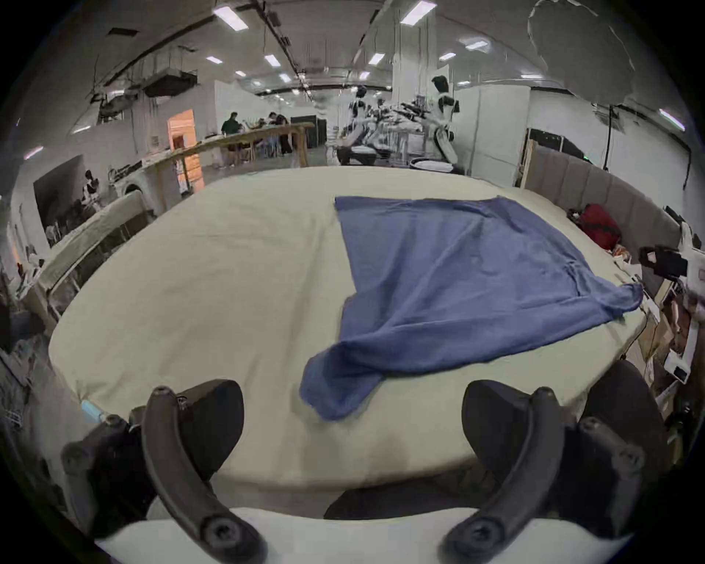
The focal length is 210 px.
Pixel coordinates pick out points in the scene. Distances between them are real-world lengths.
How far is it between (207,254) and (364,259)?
271 millimetres

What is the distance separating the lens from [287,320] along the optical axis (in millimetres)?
200

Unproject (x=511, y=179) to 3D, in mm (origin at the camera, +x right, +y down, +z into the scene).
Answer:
(2137, -1399, 2043)

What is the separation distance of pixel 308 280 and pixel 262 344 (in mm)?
99

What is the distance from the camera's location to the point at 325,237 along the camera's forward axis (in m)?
0.337

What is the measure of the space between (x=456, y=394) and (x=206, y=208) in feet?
2.469

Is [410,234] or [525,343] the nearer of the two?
[525,343]

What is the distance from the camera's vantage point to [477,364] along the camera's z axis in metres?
0.161

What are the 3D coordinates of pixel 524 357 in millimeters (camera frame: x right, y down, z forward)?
(178, 77, 159)

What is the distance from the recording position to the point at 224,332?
184 mm

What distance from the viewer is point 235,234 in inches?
14.12

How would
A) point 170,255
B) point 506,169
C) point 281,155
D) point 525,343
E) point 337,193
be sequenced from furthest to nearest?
point 281,155, point 506,169, point 337,193, point 170,255, point 525,343

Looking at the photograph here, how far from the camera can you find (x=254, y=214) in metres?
0.439

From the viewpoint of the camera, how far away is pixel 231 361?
160 millimetres

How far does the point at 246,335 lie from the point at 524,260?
42.9cm

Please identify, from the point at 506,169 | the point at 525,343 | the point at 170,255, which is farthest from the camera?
the point at 506,169

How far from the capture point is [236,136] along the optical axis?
1.278 metres

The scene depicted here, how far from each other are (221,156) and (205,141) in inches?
196.53

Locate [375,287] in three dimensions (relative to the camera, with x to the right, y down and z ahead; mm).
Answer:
(25, 5, 230)

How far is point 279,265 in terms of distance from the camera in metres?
0.274

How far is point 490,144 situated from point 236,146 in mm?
5944

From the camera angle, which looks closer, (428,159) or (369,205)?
(369,205)

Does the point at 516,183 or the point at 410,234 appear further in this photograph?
the point at 516,183
